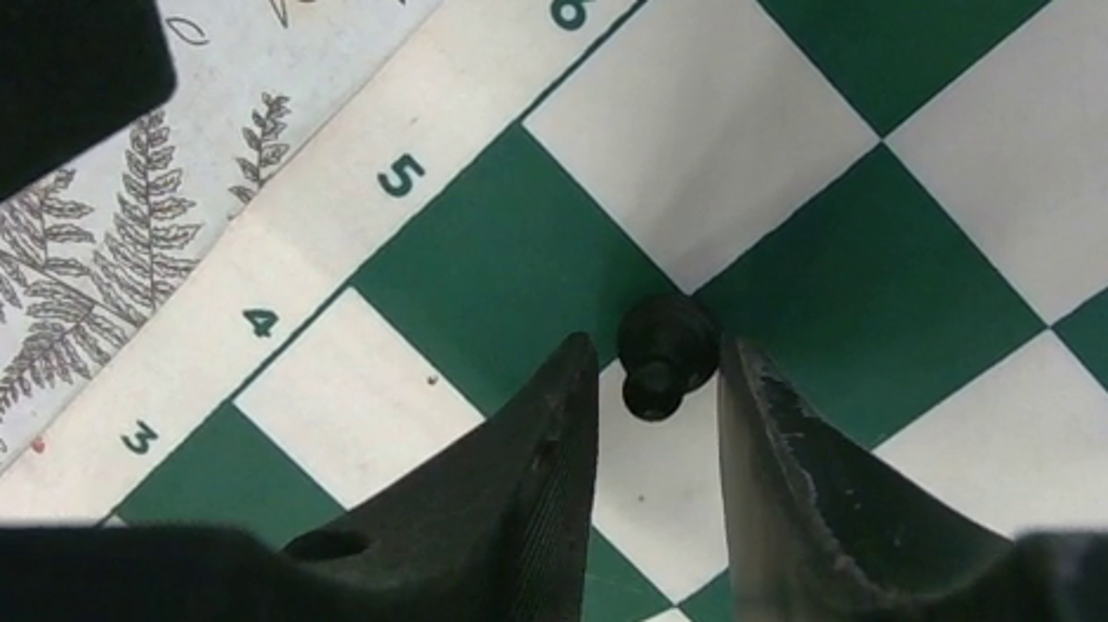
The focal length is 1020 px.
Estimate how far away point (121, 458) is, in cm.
18.0
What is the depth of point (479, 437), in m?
0.101
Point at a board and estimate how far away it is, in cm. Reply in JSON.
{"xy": [1054, 38], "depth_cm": 13.4}
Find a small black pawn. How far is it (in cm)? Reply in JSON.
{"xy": [665, 340], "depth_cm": 14.8}
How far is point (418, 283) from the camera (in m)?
0.160
